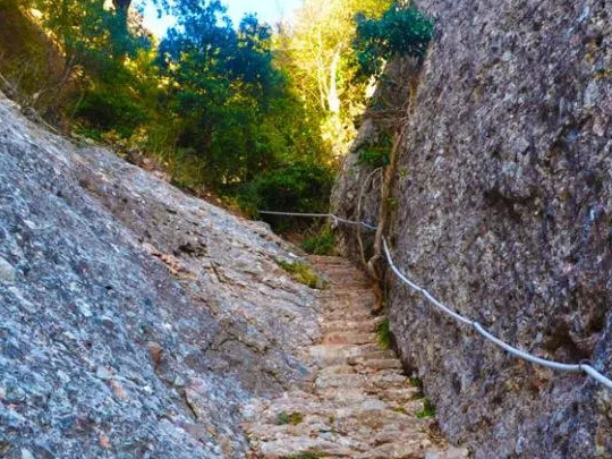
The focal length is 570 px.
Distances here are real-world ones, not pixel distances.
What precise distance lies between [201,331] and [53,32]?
8.62 m

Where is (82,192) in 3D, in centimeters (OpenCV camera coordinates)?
(-236, -39, 586)

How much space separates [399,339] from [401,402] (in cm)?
98

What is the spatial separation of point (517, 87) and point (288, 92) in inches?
458

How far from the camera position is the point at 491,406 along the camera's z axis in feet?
12.9

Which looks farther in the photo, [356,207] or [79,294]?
[356,207]

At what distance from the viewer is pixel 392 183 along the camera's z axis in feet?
26.6

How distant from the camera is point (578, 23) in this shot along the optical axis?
153 inches

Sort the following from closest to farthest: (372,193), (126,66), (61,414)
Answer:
(61,414) → (372,193) → (126,66)

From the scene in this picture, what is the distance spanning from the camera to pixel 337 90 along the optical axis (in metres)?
18.3

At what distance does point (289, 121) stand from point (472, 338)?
11.6 meters

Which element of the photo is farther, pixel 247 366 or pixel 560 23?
pixel 247 366

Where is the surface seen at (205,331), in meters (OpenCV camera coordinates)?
(-0.92, 0.92, 5.20)

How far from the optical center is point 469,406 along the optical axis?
4217 mm

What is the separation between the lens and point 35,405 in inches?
99.7

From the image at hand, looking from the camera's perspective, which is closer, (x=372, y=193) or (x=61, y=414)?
(x=61, y=414)

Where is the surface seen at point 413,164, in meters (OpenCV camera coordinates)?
(1.30, -0.80, 7.12)

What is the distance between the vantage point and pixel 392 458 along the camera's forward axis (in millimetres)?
4171

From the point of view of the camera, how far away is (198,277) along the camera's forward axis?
20.3 feet

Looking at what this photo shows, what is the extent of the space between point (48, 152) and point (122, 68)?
6156 millimetres

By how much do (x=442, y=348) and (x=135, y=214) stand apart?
3.95 m

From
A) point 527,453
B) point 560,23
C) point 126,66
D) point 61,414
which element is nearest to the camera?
point 61,414

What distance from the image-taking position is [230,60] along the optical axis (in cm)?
1337
